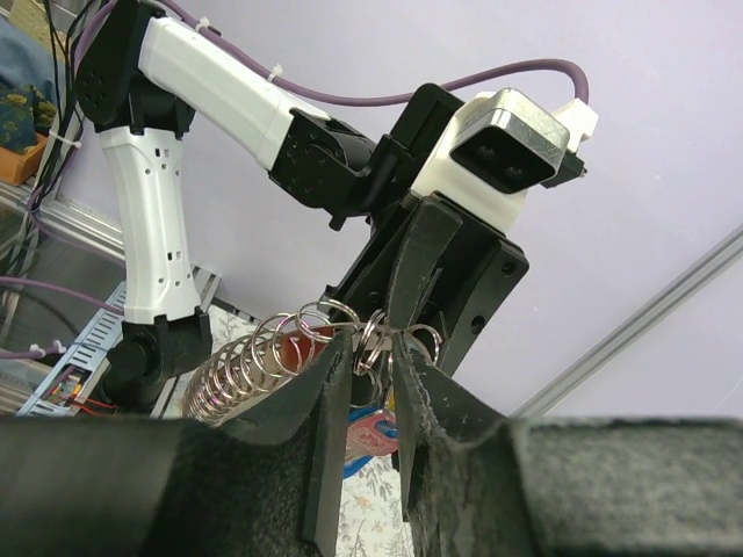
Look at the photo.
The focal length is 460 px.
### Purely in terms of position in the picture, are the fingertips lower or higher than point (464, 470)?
higher

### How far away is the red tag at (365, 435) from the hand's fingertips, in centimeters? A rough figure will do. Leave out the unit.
7

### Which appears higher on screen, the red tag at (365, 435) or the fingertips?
the fingertips

